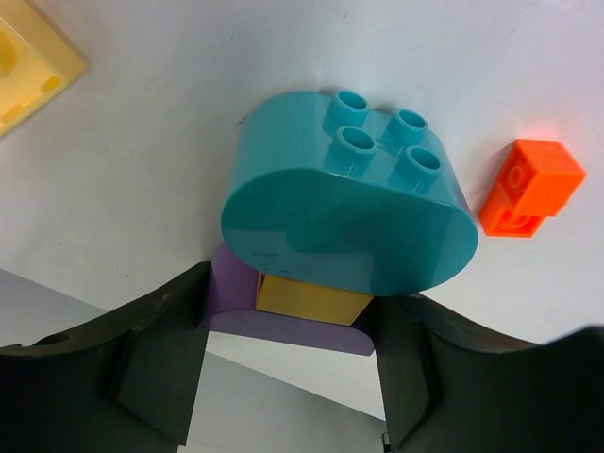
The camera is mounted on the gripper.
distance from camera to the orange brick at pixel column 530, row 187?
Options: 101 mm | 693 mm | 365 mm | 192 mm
101 mm
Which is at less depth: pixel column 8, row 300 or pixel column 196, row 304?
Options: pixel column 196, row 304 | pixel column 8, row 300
pixel column 196, row 304
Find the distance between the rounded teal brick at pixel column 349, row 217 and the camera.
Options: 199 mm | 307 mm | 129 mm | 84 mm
84 mm
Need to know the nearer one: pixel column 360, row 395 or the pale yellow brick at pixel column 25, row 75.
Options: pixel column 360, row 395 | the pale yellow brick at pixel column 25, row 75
the pale yellow brick at pixel column 25, row 75
